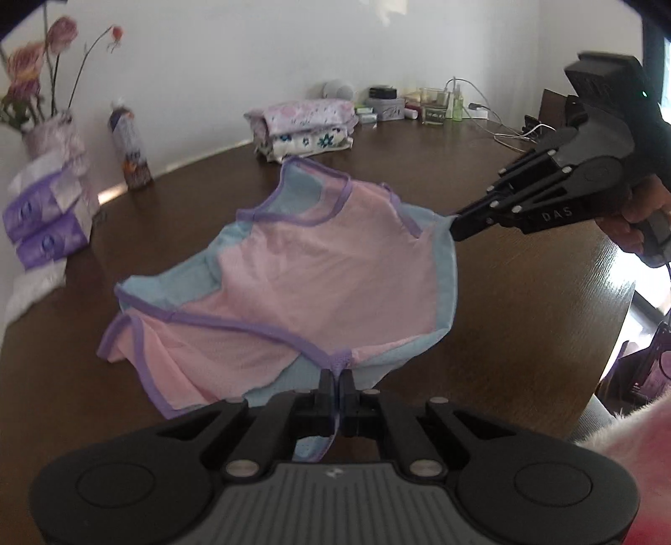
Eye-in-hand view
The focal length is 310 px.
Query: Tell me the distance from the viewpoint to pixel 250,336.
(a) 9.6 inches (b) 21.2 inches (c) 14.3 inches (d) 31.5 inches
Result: a
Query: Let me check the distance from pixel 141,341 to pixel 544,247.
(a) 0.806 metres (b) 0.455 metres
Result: b
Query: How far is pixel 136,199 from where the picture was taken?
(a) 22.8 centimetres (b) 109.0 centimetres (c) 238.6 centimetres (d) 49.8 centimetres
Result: d
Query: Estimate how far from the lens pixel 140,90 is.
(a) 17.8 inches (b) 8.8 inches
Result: a
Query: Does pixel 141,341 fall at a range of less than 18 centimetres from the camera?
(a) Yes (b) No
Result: b
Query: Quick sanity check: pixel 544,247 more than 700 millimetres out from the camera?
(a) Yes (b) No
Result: b
